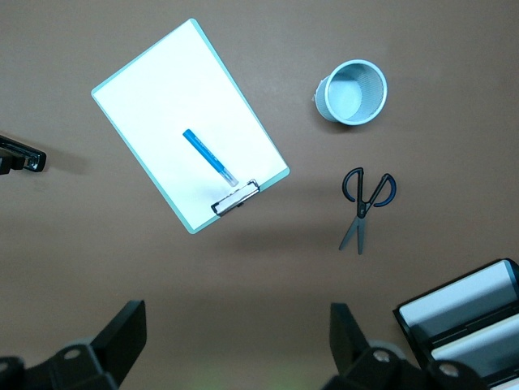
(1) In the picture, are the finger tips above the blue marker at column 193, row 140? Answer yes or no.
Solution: No
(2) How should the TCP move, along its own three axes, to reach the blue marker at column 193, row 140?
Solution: Left 104mm, up 112mm, forward 401mm
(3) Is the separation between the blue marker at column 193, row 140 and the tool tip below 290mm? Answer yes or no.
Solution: No
